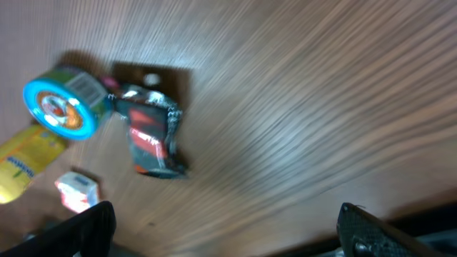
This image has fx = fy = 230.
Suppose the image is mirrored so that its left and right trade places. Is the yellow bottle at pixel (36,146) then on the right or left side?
Right.
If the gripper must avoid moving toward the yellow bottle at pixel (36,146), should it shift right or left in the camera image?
Right.
